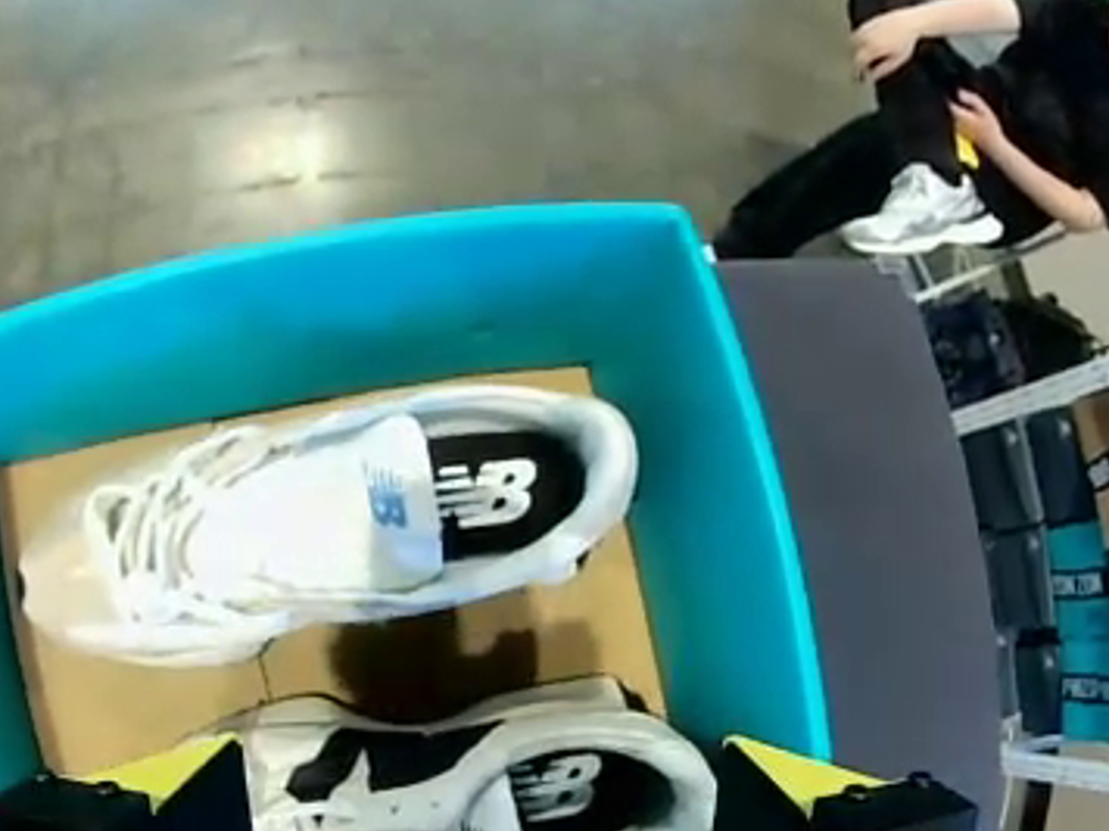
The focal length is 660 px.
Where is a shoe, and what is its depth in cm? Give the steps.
Pixel: (431, 499)
Opposite edges: (304, 426), (353, 622)
Span in pixels = √((353 - 304)² + (622 - 426)²) = 202 px
Real span ≈ 7.6 cm
Depth = focal length · real span / span in pixels = 660 · 7.6 / 202 = 24.8 cm
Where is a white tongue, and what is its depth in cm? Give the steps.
Pixel: (341, 515)
Opposite edges: (310, 449), (316, 592)
Span in pixels = √((316 - 310)² + (592 - 449)²) = 143 px
Real span ≈ 5.4 cm
Depth = focal length · real span / span in pixels = 660 · 5.4 / 143 = 24.9 cm
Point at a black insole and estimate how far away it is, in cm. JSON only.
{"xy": [509, 483], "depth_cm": 30.3}
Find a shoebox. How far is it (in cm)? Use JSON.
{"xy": [369, 306], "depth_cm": 26.0}
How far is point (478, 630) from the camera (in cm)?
33.9
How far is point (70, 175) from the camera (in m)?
1.096
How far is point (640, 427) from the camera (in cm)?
32.2
